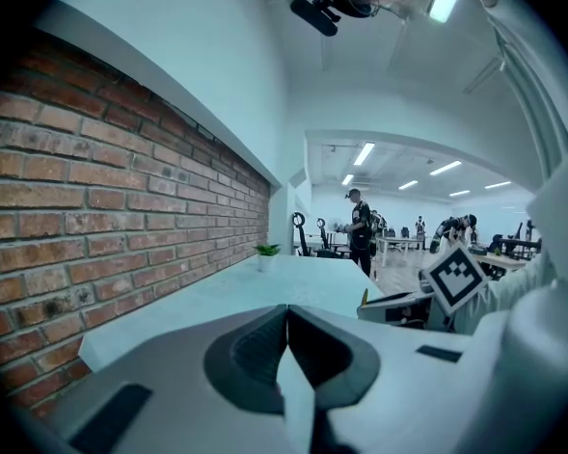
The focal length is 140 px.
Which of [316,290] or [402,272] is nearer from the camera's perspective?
[316,290]

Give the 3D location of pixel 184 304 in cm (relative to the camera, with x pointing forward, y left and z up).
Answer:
(39.0, 32.9, -24.9)

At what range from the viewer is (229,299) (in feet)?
1.511

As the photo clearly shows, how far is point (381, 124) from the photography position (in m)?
1.277

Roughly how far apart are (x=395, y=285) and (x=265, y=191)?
2.687 m

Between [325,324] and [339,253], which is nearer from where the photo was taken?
[325,324]

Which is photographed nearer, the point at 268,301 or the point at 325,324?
the point at 325,324

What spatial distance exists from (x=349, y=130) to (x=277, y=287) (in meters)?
1.739

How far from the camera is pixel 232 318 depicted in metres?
0.081

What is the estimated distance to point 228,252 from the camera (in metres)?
0.808

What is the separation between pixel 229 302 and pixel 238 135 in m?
0.712

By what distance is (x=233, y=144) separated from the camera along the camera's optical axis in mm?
662

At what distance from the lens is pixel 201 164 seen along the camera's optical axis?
57.3 cm

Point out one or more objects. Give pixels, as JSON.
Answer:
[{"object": "brick wall", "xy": [96, 200]}]

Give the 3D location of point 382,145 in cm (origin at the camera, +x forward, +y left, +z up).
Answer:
(311.6, -255.9, 220.0)

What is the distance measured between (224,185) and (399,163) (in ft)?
16.944

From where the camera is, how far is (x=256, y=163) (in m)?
0.913

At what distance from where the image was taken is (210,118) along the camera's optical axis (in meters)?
0.452
